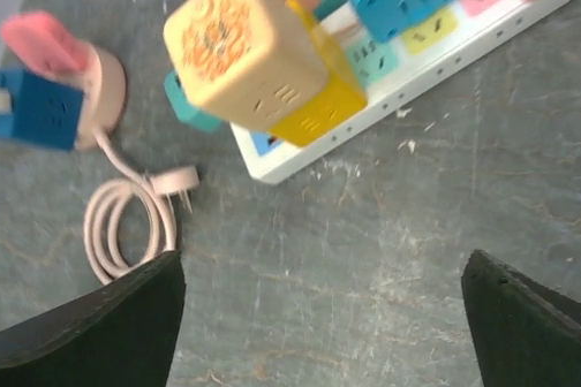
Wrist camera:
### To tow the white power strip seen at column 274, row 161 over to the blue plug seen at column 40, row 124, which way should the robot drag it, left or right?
left

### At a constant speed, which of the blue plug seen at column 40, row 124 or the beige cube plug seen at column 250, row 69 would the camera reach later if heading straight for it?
the blue plug

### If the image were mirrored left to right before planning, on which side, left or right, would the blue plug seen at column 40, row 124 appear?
right

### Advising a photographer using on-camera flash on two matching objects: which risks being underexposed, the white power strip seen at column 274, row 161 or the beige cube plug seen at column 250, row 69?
the white power strip

